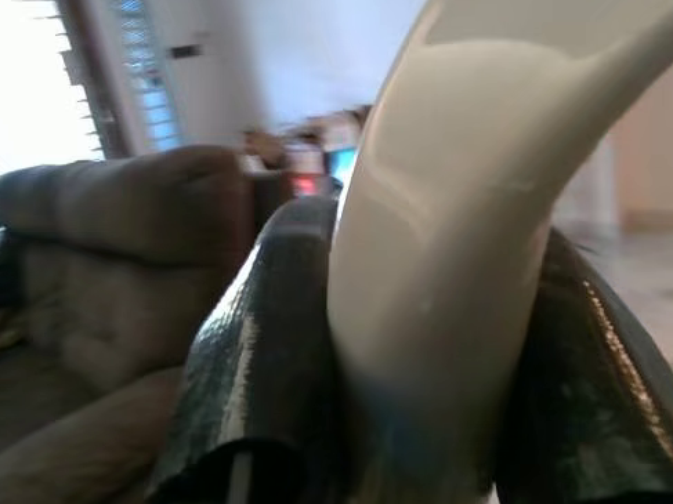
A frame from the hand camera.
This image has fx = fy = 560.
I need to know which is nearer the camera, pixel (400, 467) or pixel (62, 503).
pixel (400, 467)
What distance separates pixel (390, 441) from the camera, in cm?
6.3 centimeters
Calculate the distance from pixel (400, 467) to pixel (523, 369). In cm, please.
1.7 centimeters
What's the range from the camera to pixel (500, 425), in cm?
6.5 centimeters
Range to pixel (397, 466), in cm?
6.4 centimeters
